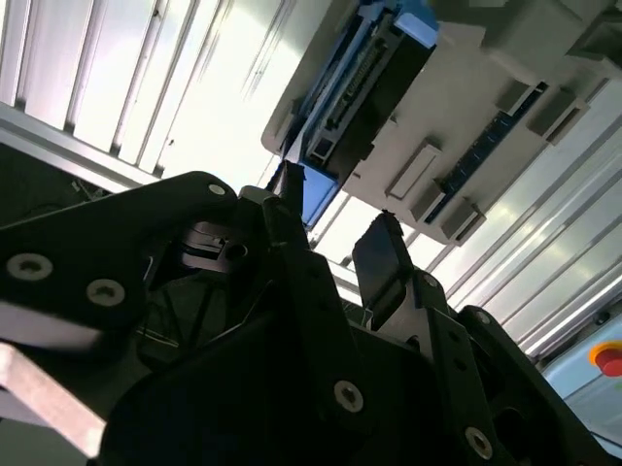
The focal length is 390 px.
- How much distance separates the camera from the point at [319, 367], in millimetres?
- About 65 mm.
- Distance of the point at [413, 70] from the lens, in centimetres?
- About 15.5 cm.
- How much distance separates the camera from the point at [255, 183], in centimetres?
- About 35.4 cm.
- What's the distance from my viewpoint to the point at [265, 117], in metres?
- About 0.321 m.
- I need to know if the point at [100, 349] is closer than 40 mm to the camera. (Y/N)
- N.
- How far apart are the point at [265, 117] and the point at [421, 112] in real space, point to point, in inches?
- About 5.0 in.
